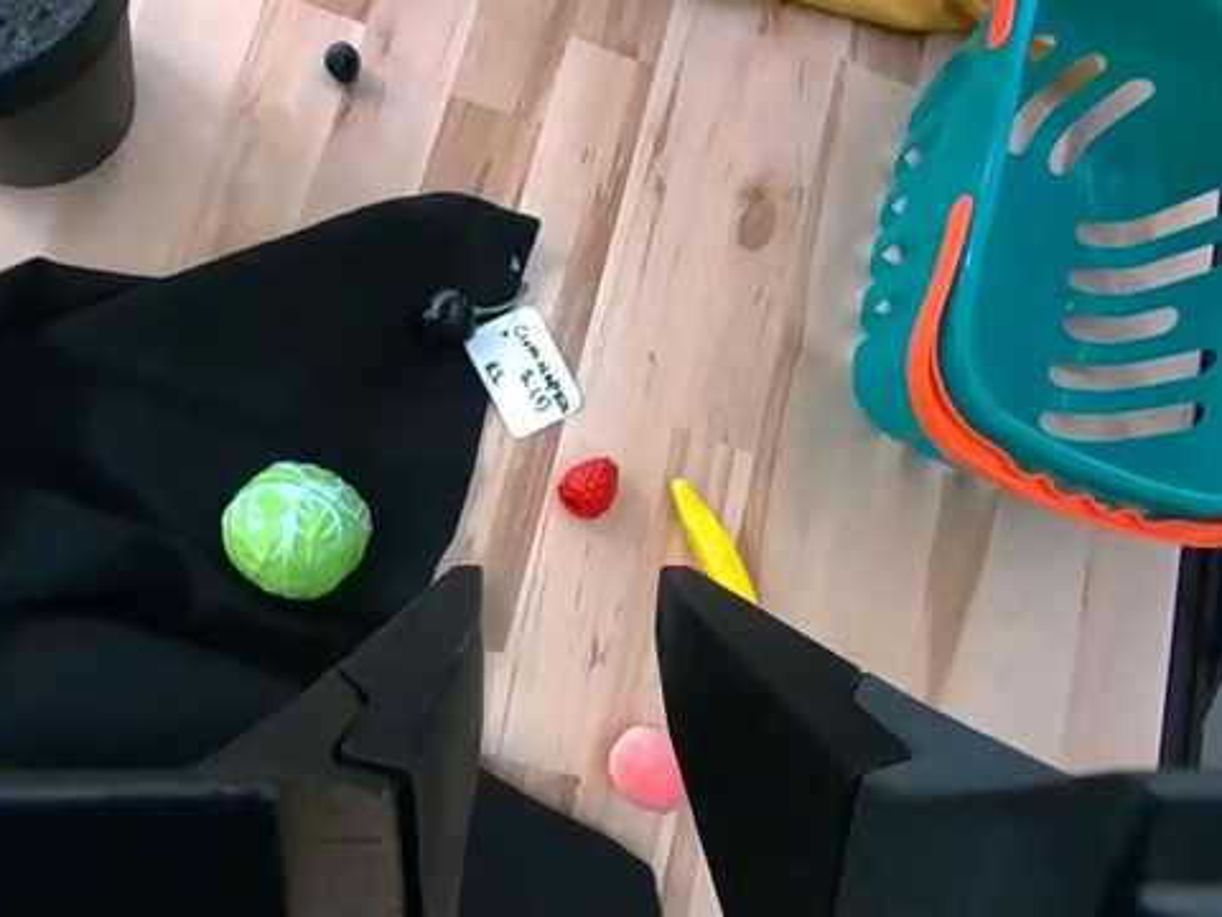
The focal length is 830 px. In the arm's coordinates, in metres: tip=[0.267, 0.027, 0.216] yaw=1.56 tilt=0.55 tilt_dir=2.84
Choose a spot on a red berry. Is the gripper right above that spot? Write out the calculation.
Red berry: pixel (586, 487)
Where the gripper would land: (439, 613)
Gap right in the picture ≈ 0.058 m
Gap up in the picture ≈ 0.050 m
Picture right, in the arm's axes = (cos(yaw), sin(yaw)) = (cos(1.56), sin(1.56)) = (0.011, 1.000)
Picture up, in the arm's axes = (-sin(yaw), cos(yaw)) = (-1.000, 0.011)
Move = gap right * picture right + gap up * picture up = 0.058 * (0.011, 1.000) + 0.050 * (-1.000, 0.011) = (-0.049, 0.059) m
Goal = tip + move = (0.267, 0.027) + (-0.049, 0.059) = (0.218, 0.086) m
Distance to move = sqrt((-0.049)^2 + 0.059^2) = 0.077 m
Lined up (within 0.02 m)? 0.077 >= 0.02, so no
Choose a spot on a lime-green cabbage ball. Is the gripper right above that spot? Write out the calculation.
Lime-green cabbage ball: pixel (294, 531)
Where the gripper would land: (439, 613)
Gap right in the picture ≈ -0.055 m
Gap up in the picture ≈ 0.027 m
Picture right, in the arm's axes = (cos(yaw), sin(yaw)) = (cos(1.56), sin(1.56)) = (0.011, 1.000)
Picture up, in the arm's axes = (-sin(yaw), cos(yaw)) = (-1.000, 0.011)
Move = gap right * picture right + gap up * picture up = -0.055 * (0.011, 1.000) + 0.027 * (-1.000, 0.011) = (-0.028, -0.055) m
Goal = tip + move = (0.267, 0.027) + (-0.028, -0.055) = (0.239, -0.028) m
Distance to move = sqrt((-0.028)^2 + (-0.055)^2) = 0.062 m
Lined up (within 0.02 m)? 0.062 >= 0.02, so no
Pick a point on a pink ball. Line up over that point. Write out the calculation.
Pink ball: pixel (647, 765)
Where the gripper would land: (439, 613)
Gap right in the picture ≈ 0.082 m
Gap up in the picture ≈ -0.060 m
Picture right, in the arm's axes = (cos(yaw), sin(yaw)) = (cos(1.56), sin(1.56)) = (0.011, 1.000)
Picture up, in the arm's axes = (-sin(yaw), cos(yaw)) = (-1.000, 0.011)
Move = gap right * picture right + gap up * picture up = 0.082 * (0.011, 1.000) + (-0.060) * (-1.000, 0.011) = (0.061, 0.081) m
Goal = tip + move = (0.267, 0.027) + (0.061, 0.081) = (0.328, 0.108) m
Distance to move = sqrt(0.061^2 + 0.081^2) = 0.101 m
Already lined up (within 0.02 m)? 0.101 >= 0.02, so no
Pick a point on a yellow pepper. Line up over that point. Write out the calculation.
Yellow pepper: pixel (709, 536)
Where the gripper would land: (439, 613)
Gap right in the picture ≈ 0.112 m
Gap up in the picture ≈ 0.031 m
Picture right, in the arm's axes = (cos(yaw), sin(yaw)) = (cos(1.56), sin(1.56)) = (0.011, 1.000)
Picture up, in the arm's axes = (-sin(yaw), cos(yaw)) = (-1.000, 0.011)
Move = gap right * picture right + gap up * picture up = 0.112 * (0.011, 1.000) + 0.031 * (-1.000, 0.011) = (-0.030, 0.112) m
Goal = tip + move = (0.267, 0.027) + (-0.030, 0.112) = (0.237, 0.139) m
Distance to move = sqrt((-0.030)^2 + 0.112^2) = 0.116 m
Already lined up (within 0.02 m)? 0.116 >= 0.02, so no
